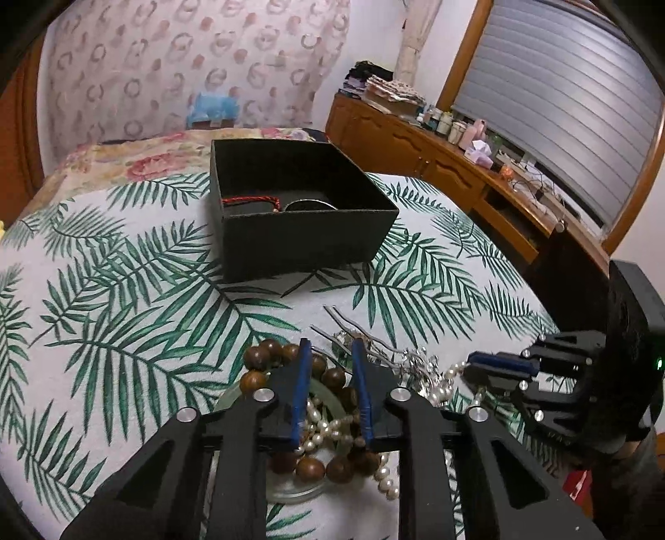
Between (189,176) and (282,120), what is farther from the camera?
(282,120)

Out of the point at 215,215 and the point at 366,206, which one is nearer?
the point at 215,215

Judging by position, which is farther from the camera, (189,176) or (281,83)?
(281,83)

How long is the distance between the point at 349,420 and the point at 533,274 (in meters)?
0.797

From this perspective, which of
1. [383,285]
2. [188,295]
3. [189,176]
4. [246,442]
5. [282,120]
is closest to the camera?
[246,442]

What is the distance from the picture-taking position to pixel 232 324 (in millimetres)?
149

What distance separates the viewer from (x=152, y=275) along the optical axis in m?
0.151

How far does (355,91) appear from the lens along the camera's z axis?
159.0 cm

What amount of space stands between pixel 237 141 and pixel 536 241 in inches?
47.84

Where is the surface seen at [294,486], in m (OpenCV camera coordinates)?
(-0.019, 0.102, 0.097)

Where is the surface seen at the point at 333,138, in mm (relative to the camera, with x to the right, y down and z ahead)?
(5, -1232, 1932)

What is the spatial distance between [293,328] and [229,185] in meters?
0.159

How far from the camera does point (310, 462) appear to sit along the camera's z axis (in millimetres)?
94

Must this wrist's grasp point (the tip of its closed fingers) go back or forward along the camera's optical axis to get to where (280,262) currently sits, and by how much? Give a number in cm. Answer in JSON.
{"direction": "forward", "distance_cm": 4.3}

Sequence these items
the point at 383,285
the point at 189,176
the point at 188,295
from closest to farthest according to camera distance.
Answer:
the point at 188,295
the point at 383,285
the point at 189,176

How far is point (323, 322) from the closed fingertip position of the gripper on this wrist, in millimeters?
40

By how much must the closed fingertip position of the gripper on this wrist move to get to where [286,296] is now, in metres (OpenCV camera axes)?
(-0.031, -0.025, 0.045)

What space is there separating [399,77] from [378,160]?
2.652 ft

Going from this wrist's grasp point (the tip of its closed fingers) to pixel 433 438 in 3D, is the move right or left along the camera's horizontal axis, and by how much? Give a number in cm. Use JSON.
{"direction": "right", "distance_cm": 2.8}

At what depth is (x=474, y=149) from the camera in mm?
1047

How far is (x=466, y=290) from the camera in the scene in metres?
0.240

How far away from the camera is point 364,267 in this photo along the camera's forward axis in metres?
0.218

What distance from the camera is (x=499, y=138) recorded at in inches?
43.48

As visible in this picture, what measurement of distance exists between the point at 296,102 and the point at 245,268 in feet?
6.734

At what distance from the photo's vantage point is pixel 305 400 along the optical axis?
79mm

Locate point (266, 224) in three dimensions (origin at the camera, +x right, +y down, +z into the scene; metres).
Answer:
(-0.038, -0.033, 0.141)

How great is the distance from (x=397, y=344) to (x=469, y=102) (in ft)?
6.317
